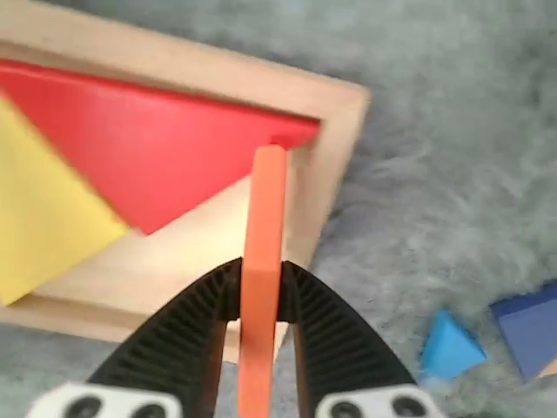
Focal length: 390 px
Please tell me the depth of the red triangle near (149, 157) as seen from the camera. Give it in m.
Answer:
0.116 metres.
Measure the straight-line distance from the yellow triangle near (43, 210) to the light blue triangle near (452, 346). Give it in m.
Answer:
0.156 metres.
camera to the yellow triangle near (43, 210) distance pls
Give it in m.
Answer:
0.126 metres.
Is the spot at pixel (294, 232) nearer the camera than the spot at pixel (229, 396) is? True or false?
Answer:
True.
